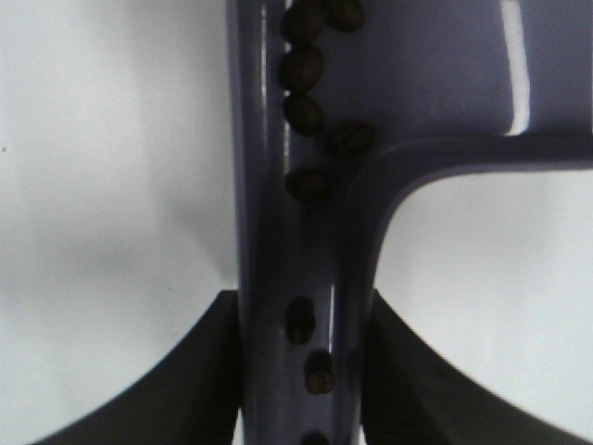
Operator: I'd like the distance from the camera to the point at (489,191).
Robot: About 15.8 centimetres
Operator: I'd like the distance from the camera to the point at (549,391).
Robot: About 18.8 centimetres
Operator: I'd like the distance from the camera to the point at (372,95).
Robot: About 11.8 centimetres
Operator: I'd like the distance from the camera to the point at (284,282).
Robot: About 12.8 centimetres
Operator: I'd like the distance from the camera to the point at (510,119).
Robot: About 12.7 centimetres
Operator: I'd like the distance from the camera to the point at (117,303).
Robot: About 14.4 centimetres
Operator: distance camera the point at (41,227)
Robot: About 13.4 centimetres
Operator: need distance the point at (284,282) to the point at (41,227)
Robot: About 7.3 centimetres
